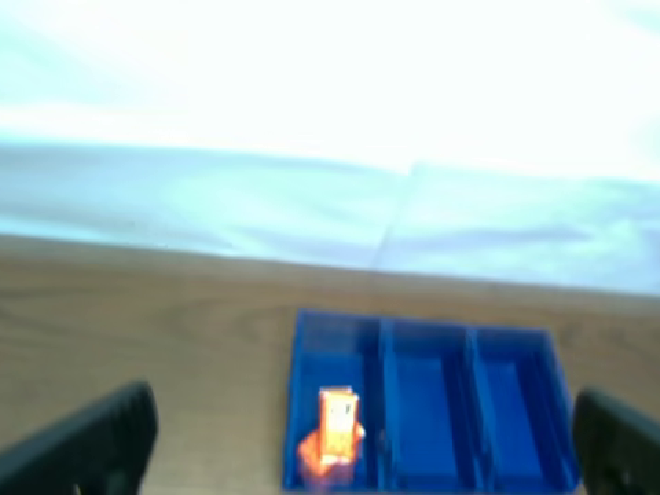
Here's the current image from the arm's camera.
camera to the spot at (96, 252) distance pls Roughly 59.4 centimeters.
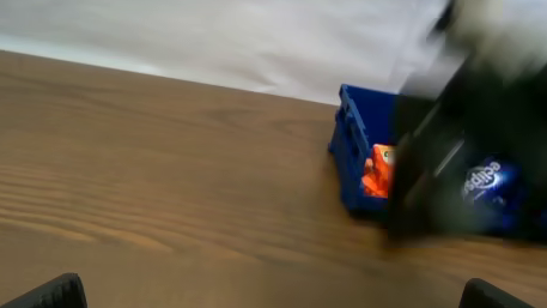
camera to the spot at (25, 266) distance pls Roughly 27.7 centimeters.
